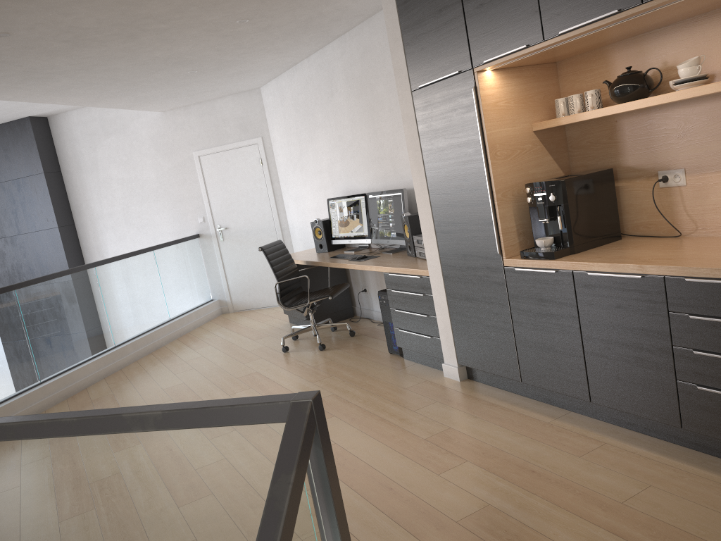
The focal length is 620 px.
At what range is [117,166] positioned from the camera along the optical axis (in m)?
8.30

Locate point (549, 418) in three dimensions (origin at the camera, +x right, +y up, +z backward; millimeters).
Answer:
(1012, -793, -3341)

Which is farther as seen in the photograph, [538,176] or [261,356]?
[261,356]

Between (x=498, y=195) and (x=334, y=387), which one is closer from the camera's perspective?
(x=498, y=195)

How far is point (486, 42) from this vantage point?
3211 mm

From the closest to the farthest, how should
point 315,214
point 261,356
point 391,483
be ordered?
1. point 391,483
2. point 261,356
3. point 315,214

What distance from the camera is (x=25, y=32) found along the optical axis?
3884mm

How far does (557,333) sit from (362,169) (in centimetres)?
305

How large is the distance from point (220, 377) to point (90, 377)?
1.45 metres

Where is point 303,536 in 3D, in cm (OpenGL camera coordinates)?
(-12, -54, -128)

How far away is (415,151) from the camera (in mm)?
3987

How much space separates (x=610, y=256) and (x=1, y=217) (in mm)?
8321

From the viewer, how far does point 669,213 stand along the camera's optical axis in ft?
10.5

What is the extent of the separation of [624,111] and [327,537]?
8.14 feet

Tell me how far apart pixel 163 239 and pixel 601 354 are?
6.57 m

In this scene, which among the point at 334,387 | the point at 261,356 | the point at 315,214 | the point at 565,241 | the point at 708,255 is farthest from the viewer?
the point at 315,214

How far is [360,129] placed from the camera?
18.8ft

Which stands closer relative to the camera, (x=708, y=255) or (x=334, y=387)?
(x=708, y=255)

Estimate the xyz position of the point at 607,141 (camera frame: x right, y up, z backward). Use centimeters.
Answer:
(135, 70, -342)

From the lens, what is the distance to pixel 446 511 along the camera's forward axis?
8.71 feet

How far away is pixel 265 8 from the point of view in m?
4.33

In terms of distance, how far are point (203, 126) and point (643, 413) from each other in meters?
6.43

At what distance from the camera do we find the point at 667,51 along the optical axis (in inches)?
118
